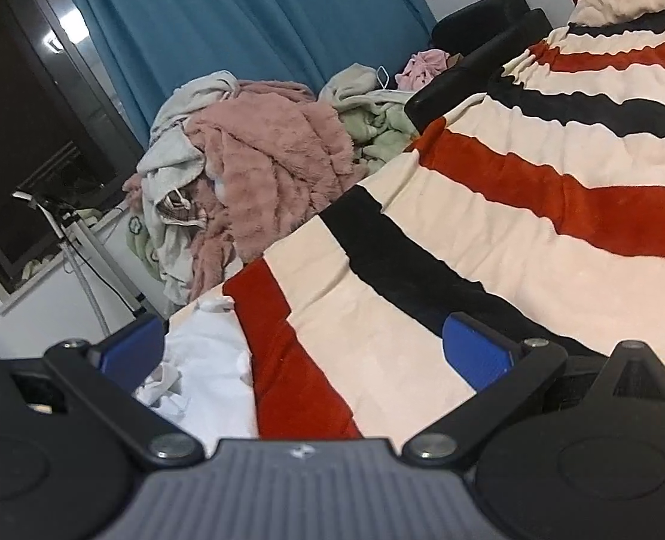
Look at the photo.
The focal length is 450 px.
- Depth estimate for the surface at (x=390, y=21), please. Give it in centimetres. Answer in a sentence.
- From the lens, the surface at (x=390, y=21) is about 177.5 cm away.
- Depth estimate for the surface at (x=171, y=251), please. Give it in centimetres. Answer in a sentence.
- From the lens, the surface at (x=171, y=251) is about 133.2 cm away.
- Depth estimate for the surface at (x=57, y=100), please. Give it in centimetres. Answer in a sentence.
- From the lens, the surface at (x=57, y=100) is about 154.6 cm away.
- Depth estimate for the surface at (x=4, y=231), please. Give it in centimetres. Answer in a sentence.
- From the lens, the surface at (x=4, y=231) is about 157.3 cm away.
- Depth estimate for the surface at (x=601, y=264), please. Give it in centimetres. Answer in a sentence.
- From the lens, the surface at (x=601, y=264) is about 34.1 cm away.
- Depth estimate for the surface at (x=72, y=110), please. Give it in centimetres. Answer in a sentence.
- From the lens, the surface at (x=72, y=110) is about 158.2 cm away.
